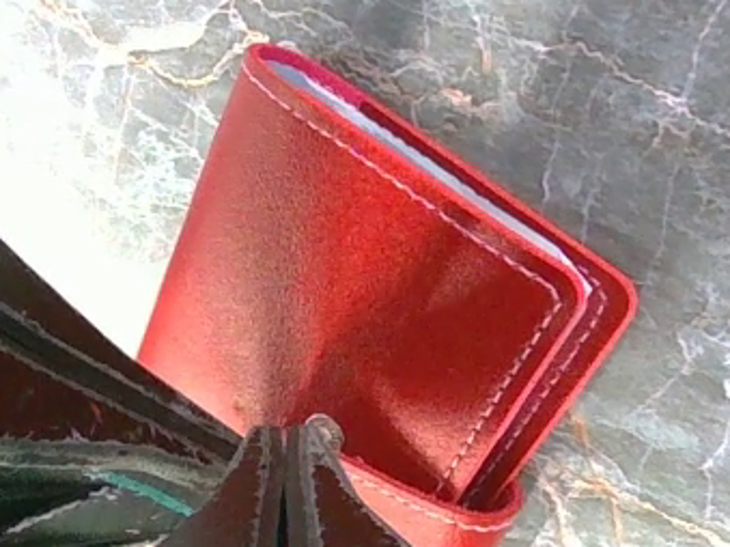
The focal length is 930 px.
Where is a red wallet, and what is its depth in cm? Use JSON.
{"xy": [384, 302], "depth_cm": 15.1}
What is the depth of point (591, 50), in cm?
13.9
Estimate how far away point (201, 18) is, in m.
0.18
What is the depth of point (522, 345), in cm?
14.0
